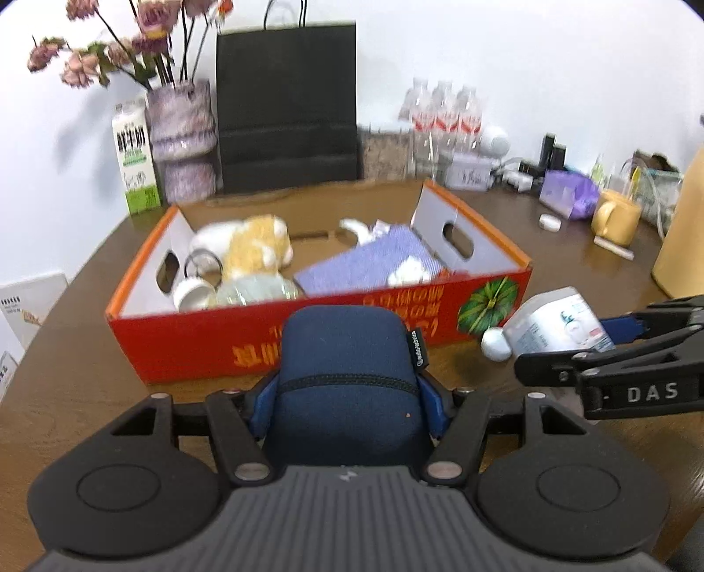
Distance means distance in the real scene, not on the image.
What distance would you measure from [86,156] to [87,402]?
0.672 meters

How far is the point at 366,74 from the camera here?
592mm

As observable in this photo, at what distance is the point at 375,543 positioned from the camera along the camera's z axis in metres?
0.040

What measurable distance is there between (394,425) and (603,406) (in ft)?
0.278

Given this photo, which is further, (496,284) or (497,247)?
(497,247)

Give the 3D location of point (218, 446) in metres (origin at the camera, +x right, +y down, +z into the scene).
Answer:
(-0.031, 0.036, 0.068)

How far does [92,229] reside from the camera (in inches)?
25.34

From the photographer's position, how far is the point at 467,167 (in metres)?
0.617

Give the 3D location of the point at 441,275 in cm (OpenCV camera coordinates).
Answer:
(9.3, -1.9, 32.3)

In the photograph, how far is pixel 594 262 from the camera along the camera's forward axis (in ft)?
1.300

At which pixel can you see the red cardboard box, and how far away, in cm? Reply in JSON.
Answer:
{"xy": [198, 343], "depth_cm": 20.8}

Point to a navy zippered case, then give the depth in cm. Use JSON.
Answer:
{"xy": [347, 366], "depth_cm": 12.5}

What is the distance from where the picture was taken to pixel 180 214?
1.182 feet

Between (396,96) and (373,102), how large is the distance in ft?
0.178

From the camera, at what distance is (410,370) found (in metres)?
0.132

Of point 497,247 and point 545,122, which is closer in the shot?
point 497,247

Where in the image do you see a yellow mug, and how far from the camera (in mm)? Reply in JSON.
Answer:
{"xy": [616, 215], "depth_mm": 436}

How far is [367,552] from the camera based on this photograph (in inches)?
1.52

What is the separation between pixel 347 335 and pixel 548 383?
0.105 meters

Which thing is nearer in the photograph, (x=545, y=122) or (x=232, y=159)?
(x=232, y=159)
